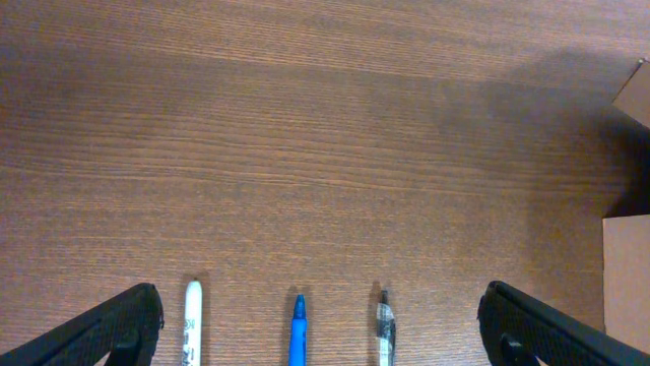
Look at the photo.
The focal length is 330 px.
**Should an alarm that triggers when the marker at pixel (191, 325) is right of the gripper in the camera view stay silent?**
Yes.

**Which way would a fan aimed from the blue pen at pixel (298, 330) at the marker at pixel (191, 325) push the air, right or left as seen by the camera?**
Left.

